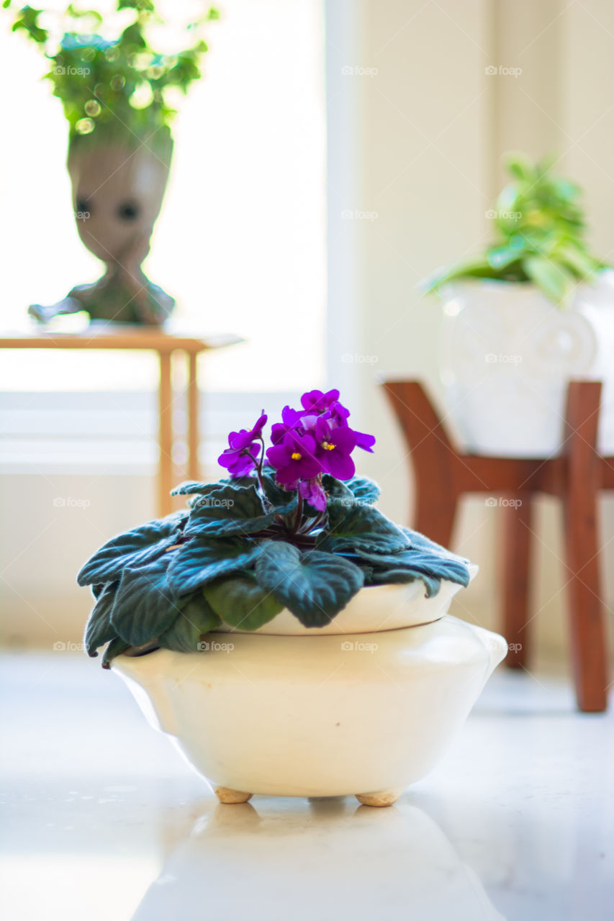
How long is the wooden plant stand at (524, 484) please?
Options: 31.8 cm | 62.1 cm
31.8 cm
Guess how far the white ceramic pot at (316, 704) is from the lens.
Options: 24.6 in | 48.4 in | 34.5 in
34.5 in
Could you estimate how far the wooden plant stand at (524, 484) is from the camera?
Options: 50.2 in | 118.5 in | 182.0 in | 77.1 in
50.2 in
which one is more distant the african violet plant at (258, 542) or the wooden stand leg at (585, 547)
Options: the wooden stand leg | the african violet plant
the wooden stand leg
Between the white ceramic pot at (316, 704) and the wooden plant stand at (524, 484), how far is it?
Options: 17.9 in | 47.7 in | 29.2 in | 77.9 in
17.9 in
